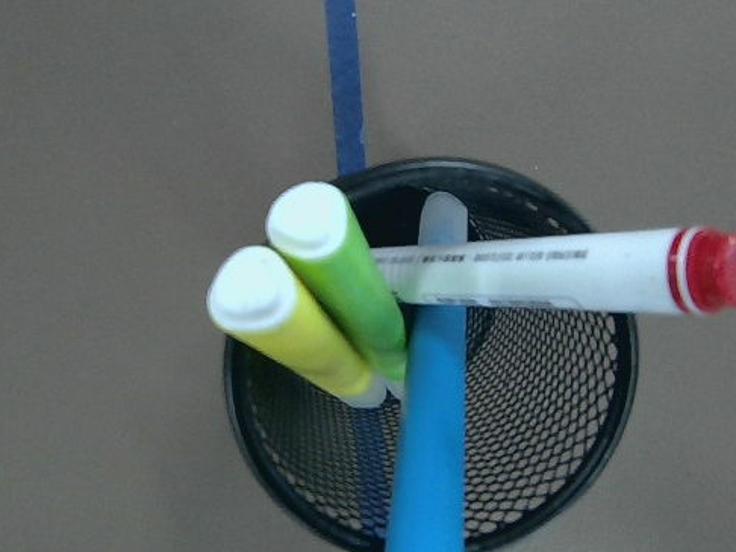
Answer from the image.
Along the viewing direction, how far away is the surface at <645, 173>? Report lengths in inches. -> 9.8 inches.
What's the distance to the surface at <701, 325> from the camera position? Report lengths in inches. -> 10.2 inches.
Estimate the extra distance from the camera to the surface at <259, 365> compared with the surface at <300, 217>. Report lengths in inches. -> 1.6 inches.
